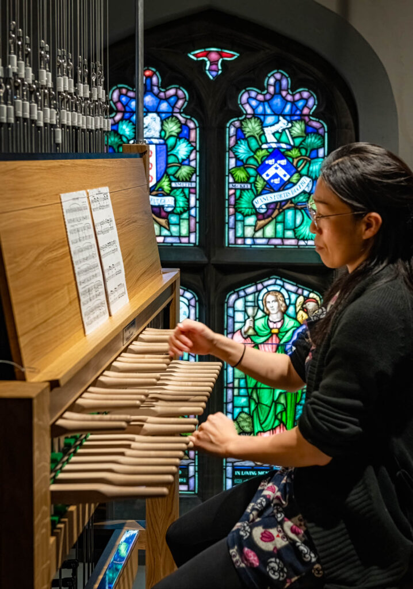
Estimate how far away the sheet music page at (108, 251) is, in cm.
177.2
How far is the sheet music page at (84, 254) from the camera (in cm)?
156.0
